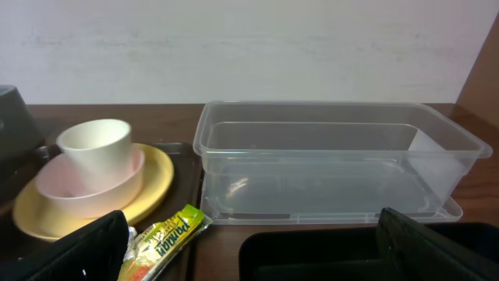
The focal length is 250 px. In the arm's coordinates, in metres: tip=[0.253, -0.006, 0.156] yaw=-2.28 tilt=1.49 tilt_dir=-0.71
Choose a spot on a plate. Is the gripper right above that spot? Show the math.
Plate: pixel (40, 219)
Going straight down, the gripper lands: below the picture
Offset right in the picture ≈ -0.241 m
Offset up in the picture ≈ 0.140 m
Picture right, in the arm's axes = (cos(yaw), sin(yaw)) = (cos(-2.28), sin(-2.28)) = (-0.651, -0.759)
Picture up, in the arm's axes = (-sin(yaw), cos(yaw)) = (0.759, -0.651)
Move = offset right * picture right + offset up * picture up = -0.241 * (-0.651, -0.759) + 0.140 * (0.759, -0.651) = (0.263, 0.092) m
New position = tip + move = (0.253, -0.006) + (0.263, 0.092) = (0.516, 0.086) m
Length of the move = sqrt(0.263^2 + 0.092^2) = 0.279 m
Lined up (within 0.02 m)? 0.279 >= 0.02, so no
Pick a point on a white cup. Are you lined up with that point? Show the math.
White cup: pixel (104, 170)
Going straight down, the gripper lands: below the picture
Offset right in the picture ≈ -0.170 m
Offset up in the picture ≈ 0.173 m
Picture right, in the arm's axes = (cos(yaw), sin(yaw)) = (cos(-2.28), sin(-2.28)) = (-0.651, -0.759)
Picture up, in the arm's axes = (-sin(yaw), cos(yaw)) = (0.759, -0.651)
Move = offset right * picture right + offset up * picture up = -0.170 * (-0.651, -0.759) + 0.173 * (0.759, -0.651) = (0.242, 0.016) m
New position = tip + move = (0.253, -0.006) + (0.242, 0.016) = (0.495, 0.010) m
Length of the move = sqrt(0.242^2 + 0.016^2) = 0.243 m
Lined up (within 0.02 m)? 0.243 >= 0.02, so no
